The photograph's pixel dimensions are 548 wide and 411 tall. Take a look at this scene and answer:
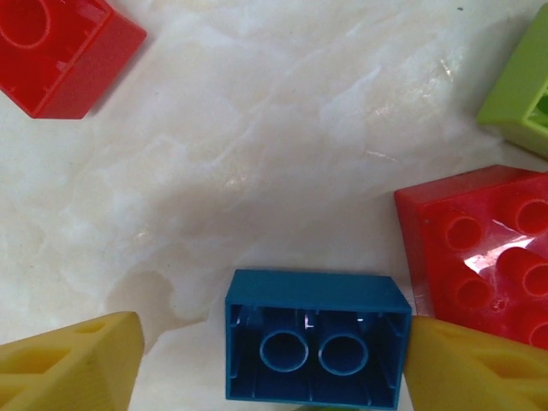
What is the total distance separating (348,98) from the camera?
0.312ft

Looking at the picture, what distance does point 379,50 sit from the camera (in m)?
0.09

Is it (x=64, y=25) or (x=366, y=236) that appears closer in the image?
(x=64, y=25)

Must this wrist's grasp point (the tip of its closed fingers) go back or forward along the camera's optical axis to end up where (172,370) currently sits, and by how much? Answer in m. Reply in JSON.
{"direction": "forward", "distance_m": 0.027}

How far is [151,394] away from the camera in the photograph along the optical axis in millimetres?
124

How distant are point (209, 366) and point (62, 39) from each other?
4.20 inches

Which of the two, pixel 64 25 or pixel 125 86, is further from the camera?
pixel 125 86

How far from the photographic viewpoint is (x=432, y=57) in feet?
0.30

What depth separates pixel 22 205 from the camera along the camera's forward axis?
10.9 centimetres

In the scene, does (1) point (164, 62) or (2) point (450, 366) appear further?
(1) point (164, 62)

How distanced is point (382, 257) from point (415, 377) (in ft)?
0.11

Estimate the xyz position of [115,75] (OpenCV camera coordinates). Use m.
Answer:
(-0.042, -0.036, 0.092)

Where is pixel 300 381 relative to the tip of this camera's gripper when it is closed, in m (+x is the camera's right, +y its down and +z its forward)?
(0.008, 0.015, 0.001)

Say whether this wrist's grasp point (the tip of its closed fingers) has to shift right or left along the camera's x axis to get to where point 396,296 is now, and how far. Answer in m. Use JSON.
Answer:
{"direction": "right", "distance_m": 0.035}

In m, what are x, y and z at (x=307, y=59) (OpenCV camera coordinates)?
(0.011, -0.041, 0.093)

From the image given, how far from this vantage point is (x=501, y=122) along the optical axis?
0.08 m

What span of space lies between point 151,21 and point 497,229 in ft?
0.35

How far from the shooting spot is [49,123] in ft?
0.34

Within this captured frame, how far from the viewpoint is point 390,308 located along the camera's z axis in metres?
0.09

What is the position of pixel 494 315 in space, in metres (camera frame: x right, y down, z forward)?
(0.060, 0.028, 0.088)

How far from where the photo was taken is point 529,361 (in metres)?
0.07

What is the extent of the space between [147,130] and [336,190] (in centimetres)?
5.9

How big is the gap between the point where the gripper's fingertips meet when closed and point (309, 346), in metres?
0.01

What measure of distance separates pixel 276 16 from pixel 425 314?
0.311 feet
